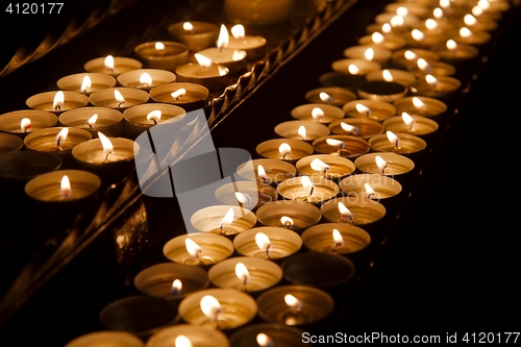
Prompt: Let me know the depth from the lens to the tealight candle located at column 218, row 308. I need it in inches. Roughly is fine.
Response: 20

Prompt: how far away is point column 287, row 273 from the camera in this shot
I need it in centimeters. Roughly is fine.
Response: 54

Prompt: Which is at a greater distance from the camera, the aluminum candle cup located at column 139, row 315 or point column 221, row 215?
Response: point column 221, row 215

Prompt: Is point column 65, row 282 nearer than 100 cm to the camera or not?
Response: Yes

